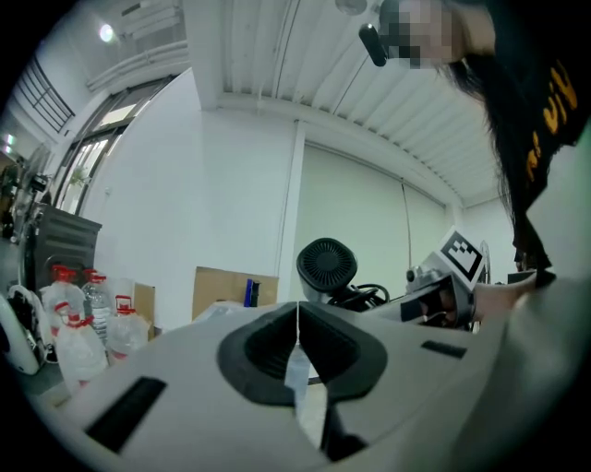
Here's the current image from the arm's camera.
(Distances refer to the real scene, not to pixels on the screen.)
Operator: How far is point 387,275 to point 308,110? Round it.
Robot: 7 feet
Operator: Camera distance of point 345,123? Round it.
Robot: 5 feet
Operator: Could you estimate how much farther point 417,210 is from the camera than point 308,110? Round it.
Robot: 2 feet
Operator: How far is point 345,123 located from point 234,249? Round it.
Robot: 6 feet
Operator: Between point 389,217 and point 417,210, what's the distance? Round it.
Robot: 3 feet
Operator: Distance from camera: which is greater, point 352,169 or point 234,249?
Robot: point 352,169
